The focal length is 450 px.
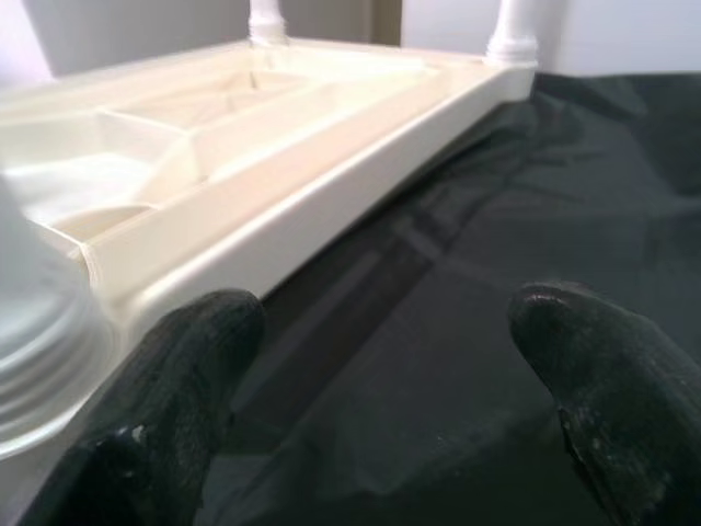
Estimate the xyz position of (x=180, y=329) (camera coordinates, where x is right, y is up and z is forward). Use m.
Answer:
(-0.029, -0.012, 0.075)

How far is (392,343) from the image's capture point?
0.507 feet

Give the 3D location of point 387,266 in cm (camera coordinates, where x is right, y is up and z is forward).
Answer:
(1.6, -0.4, 19.1)

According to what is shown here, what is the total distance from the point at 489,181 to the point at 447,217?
52 millimetres

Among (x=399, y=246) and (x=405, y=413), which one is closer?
(x=405, y=413)

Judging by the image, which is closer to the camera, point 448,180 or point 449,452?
point 449,452

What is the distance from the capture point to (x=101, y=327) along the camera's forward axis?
10.2cm

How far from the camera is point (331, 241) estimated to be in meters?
0.20

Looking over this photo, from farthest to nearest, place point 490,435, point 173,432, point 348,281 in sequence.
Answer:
point 348,281
point 490,435
point 173,432

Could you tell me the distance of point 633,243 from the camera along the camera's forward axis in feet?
0.67

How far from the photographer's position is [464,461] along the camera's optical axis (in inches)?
4.57

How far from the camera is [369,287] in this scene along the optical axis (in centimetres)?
18.0

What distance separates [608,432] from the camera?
0.231 feet

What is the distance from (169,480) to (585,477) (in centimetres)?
7.0

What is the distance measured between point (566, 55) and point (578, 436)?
520 mm

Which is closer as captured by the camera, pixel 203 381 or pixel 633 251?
pixel 203 381

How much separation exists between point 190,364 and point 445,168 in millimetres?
233

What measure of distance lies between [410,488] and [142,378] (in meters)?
0.08

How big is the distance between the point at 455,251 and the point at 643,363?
13.8 centimetres

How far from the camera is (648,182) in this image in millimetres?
256

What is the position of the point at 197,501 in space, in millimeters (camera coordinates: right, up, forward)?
(-24, -39, 72)

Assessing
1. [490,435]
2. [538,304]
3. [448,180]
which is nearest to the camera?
[538,304]

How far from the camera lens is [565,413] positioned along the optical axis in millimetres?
82
